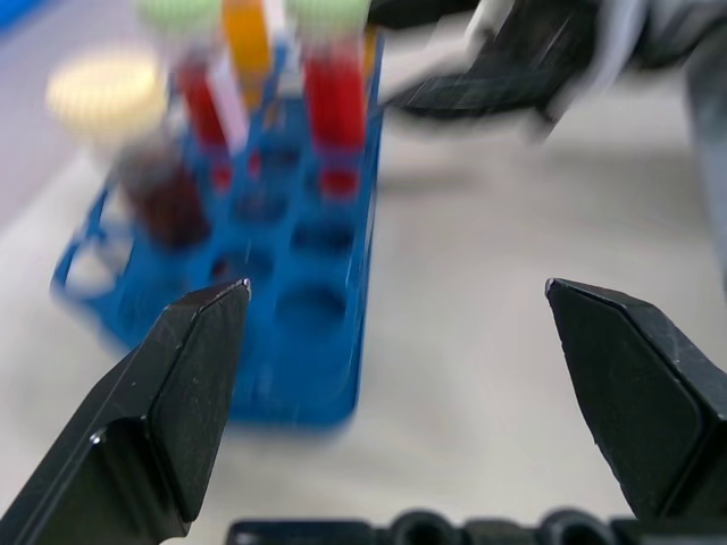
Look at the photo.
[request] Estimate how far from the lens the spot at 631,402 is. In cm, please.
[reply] 7.3 cm
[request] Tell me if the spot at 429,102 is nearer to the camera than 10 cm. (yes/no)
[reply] No
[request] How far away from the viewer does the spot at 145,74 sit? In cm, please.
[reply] 14.0 cm
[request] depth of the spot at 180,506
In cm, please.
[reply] 6.7 cm
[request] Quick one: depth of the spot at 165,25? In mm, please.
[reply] 181 mm
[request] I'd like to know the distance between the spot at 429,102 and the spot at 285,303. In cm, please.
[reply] 10.8 cm
